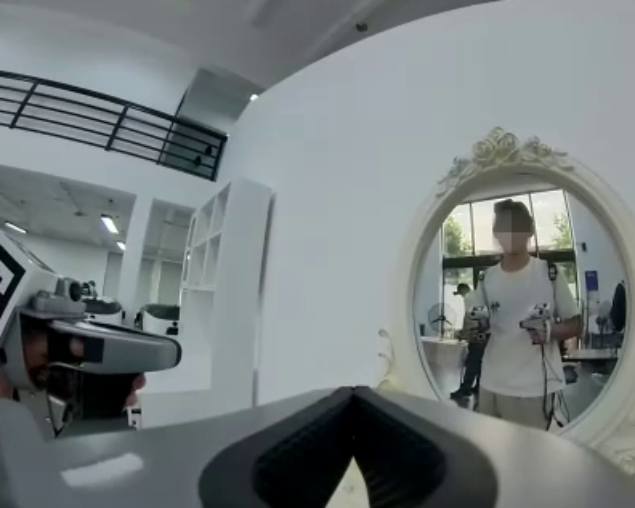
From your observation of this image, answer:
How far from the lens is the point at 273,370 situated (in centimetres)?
109.4

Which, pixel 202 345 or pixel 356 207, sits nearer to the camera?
pixel 356 207

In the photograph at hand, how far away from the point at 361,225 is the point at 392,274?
0.709ft

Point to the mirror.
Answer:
(525,289)

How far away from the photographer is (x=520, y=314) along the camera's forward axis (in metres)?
0.38

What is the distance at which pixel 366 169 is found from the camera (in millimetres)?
790

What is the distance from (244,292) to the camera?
4.277ft

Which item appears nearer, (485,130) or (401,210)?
(485,130)

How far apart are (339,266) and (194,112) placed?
4900mm

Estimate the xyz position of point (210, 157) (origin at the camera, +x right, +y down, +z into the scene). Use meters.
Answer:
(-1.728, -1.535, 3.692)

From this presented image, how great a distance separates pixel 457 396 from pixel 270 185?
1.43 metres

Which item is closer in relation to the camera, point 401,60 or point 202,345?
point 401,60

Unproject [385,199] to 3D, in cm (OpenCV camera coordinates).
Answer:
(20.0, -16.4, 69.2)

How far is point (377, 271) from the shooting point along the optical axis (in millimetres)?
662

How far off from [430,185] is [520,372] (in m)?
0.49

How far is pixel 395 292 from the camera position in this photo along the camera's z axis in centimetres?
56.6

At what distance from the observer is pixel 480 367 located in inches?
16.22

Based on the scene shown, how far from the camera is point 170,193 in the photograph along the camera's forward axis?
3002 mm
